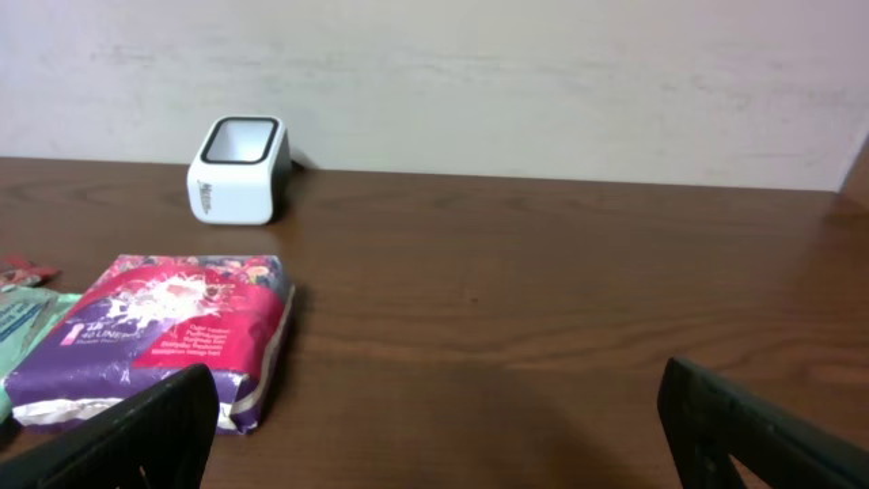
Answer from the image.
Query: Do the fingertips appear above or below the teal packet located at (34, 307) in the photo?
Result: below
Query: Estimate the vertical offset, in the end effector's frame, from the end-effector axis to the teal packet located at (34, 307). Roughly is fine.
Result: down 10 centimeters
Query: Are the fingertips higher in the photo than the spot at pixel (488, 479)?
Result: yes
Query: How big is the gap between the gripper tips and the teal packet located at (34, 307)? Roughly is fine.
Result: 35 centimeters
